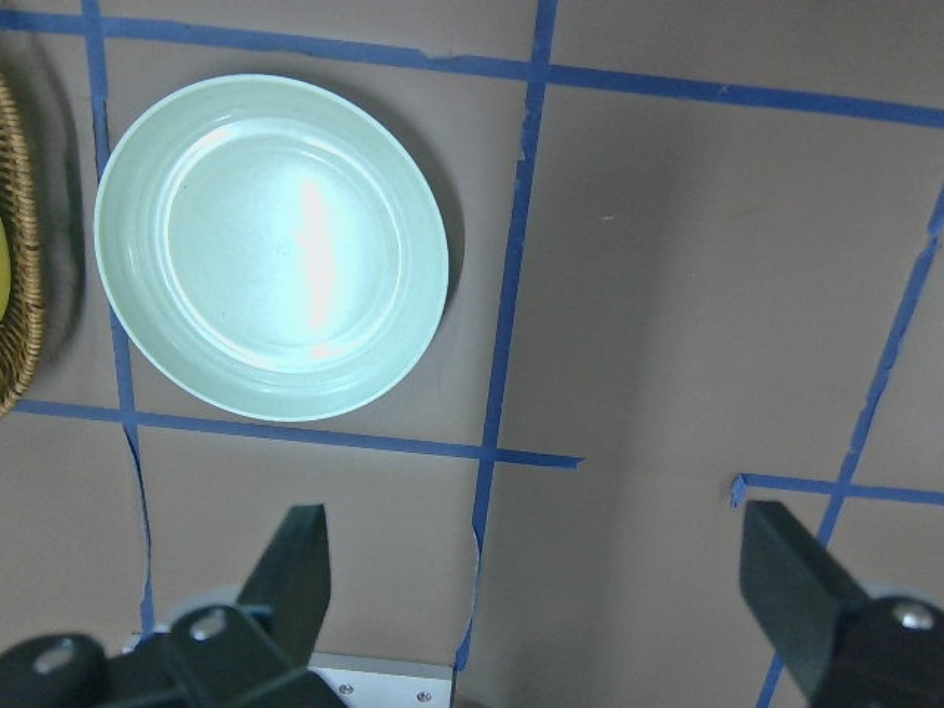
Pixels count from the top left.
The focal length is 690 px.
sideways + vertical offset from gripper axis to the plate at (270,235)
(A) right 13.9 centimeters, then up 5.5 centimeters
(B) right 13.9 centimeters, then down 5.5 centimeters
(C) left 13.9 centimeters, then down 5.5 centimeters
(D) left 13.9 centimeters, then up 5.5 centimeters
D
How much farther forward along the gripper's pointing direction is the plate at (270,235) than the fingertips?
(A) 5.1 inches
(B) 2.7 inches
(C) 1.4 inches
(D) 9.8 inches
D
